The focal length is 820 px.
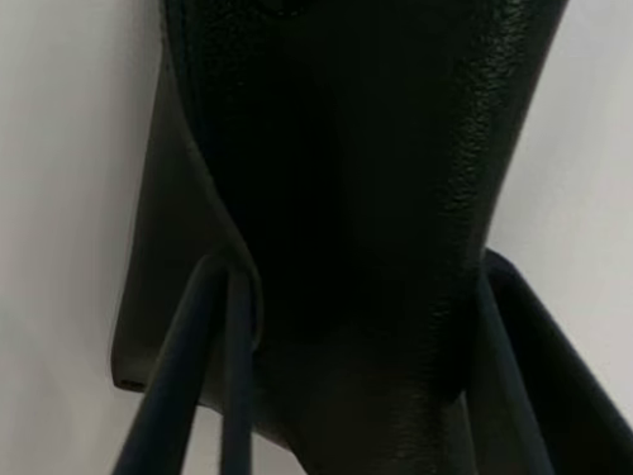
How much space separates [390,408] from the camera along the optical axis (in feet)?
0.382

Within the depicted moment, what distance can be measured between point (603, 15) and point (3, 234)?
0.118 metres

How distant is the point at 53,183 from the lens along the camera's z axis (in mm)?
143

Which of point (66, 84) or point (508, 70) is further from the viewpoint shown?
point (66, 84)

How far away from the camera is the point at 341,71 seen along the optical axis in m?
0.104

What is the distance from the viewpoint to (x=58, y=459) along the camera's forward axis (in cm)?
16.0

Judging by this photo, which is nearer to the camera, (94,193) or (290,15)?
(290,15)

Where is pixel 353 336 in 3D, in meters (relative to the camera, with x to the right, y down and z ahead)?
(0.005, 0.014, 0.115)

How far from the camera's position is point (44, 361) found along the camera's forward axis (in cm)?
15.3

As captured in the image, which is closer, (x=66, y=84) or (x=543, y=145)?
(x=66, y=84)

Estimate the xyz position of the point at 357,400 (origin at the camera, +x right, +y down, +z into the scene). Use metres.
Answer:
(0.006, 0.024, 0.118)

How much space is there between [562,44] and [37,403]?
122mm

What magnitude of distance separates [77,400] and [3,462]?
2.0cm

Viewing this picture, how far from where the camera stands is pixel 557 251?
0.174m

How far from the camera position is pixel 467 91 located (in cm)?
10.0

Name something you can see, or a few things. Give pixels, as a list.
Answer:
- glasses case (363,88)

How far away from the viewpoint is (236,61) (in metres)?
0.108
